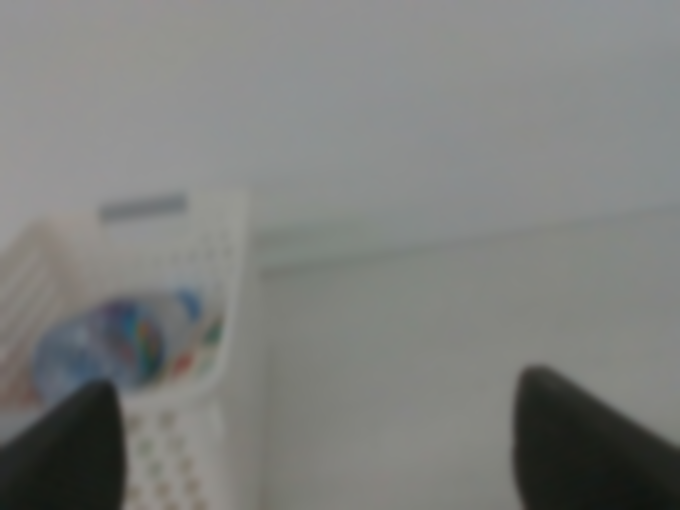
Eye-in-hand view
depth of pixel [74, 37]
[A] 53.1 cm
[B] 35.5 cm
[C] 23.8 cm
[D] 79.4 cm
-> [A] 53.1 cm
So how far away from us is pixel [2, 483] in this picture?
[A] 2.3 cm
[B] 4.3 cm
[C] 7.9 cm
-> [C] 7.9 cm
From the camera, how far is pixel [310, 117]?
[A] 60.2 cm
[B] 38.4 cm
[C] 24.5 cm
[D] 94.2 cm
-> [A] 60.2 cm
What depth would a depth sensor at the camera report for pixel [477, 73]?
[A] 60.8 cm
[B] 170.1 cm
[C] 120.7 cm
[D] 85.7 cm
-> [A] 60.8 cm
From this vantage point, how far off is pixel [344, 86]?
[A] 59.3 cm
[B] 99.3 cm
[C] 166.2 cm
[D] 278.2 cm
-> [A] 59.3 cm
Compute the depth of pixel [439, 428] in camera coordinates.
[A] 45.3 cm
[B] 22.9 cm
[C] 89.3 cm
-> [A] 45.3 cm
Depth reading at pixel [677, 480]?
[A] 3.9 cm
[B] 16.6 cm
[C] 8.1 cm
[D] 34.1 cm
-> [C] 8.1 cm
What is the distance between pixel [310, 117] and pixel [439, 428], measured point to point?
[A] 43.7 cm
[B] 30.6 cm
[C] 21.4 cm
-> [B] 30.6 cm
